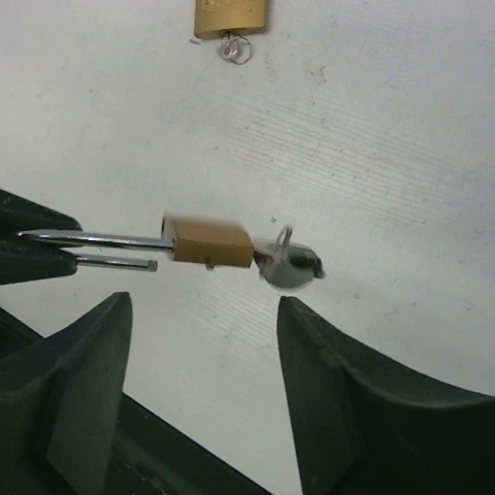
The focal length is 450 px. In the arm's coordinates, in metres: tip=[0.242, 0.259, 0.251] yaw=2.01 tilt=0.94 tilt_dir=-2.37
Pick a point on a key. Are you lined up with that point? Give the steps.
Key: pixel (290, 264)
Going straight down, the gripper lands at: (328, 267)
Gap right in the image ≈ 0.023 m, after correcting for the viewing angle (in raw pixels, the point is left of the landing spot)
Gap up in the image ≈ 0.011 m
Image right, in the arm's axes = (cos(yaw), sin(yaw)) = (cos(2.01), sin(2.01)) = (-0.425, 0.905)
Image up, in the arm's axes = (-sin(yaw), cos(yaw)) = (-0.905, -0.425)
Move = gap right · image right + gap up · image up = 0.023 · (-0.425, 0.905) + 0.011 · (-0.905, -0.425) = (-0.020, 0.016) m
Goal = tip + move = (0.242, 0.259) + (-0.020, 0.016) = (0.222, 0.275) m
Distance to move = √((-0.020)² + 0.016²) = 0.026 m
Lined up (within 0.02 m)? 0.026 ≥ 0.02, so no
